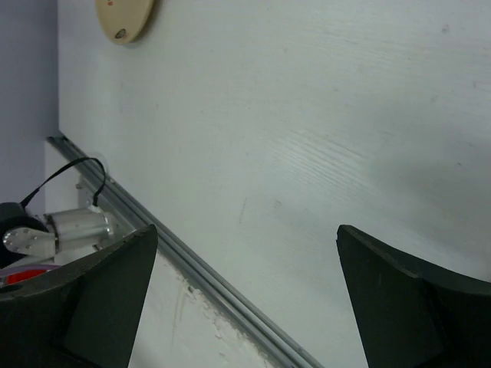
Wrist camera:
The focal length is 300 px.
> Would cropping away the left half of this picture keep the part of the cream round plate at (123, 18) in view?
No
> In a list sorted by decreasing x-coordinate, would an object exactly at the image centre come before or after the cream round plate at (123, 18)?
Before
